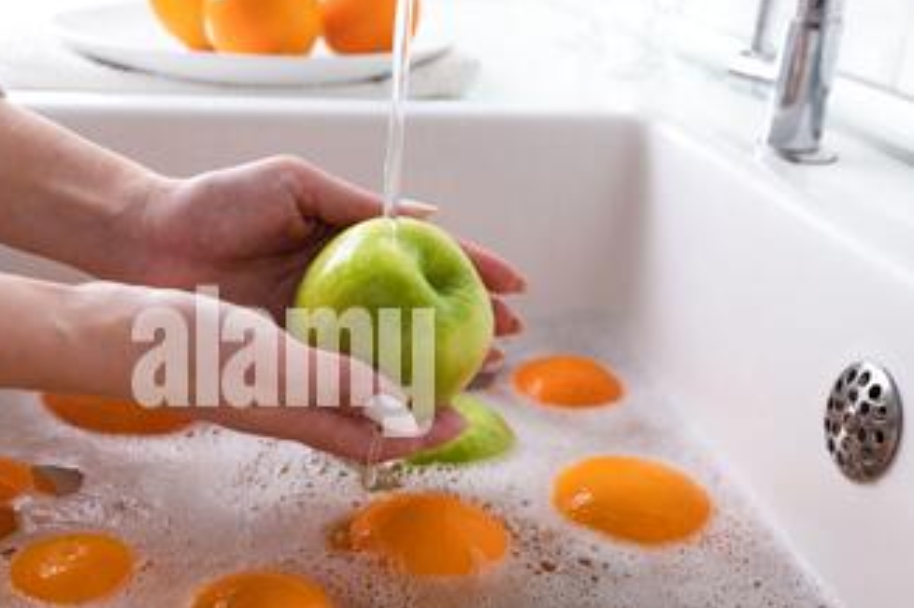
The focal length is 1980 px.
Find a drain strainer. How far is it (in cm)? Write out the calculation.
Pixel: (864, 421)
Opposite edges: (862, 480), (864, 362)
Apparent span = sqrt((864 - 862)^2 + (480 - 362)^2) = 118 px
Real span ≈ 4.7 cm
Depth = focal length * real span / apparent span = 1980 * 4.7 / 118 = 78.9 cm
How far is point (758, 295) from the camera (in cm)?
88.2
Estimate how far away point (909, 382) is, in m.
0.764
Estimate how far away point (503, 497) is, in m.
0.856
